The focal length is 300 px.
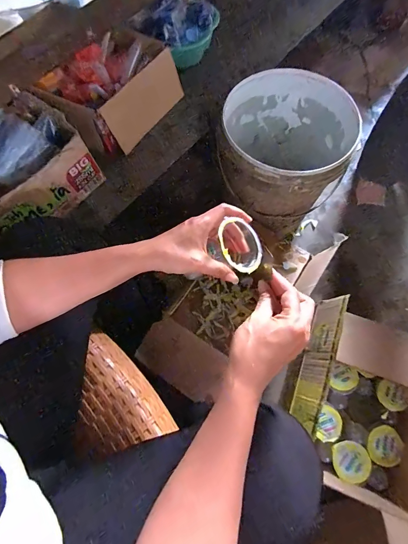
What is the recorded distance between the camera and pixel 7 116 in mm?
565

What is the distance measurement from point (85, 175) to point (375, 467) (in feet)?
2.716

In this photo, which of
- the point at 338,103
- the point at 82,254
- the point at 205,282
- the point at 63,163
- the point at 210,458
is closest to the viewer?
the point at 210,458

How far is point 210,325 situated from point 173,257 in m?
0.508

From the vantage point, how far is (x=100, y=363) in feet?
1.719

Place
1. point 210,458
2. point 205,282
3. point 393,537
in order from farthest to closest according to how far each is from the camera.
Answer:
point 205,282 → point 393,537 → point 210,458

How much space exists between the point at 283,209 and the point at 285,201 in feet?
0.096

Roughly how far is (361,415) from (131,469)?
51.6 cm

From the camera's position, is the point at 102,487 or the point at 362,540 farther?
the point at 362,540

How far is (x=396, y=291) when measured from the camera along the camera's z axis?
0.881 metres

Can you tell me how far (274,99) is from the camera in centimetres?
74.5

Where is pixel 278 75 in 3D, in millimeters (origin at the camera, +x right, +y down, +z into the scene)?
(180, -474, 681)

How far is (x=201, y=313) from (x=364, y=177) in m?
0.684

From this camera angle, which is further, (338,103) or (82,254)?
(338,103)

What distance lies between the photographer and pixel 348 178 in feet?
3.153

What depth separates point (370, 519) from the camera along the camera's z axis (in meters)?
0.638

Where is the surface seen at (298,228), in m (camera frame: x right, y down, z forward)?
(0.293, -0.141, 0.930)

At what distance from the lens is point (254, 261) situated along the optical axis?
15.43 inches

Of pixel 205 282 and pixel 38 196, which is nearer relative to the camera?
pixel 38 196

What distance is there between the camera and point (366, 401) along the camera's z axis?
0.692 metres

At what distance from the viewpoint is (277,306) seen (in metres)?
0.344

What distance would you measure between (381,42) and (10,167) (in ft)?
4.694

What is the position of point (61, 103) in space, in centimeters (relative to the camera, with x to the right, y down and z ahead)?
(-28.5, -34.0, 57.6)
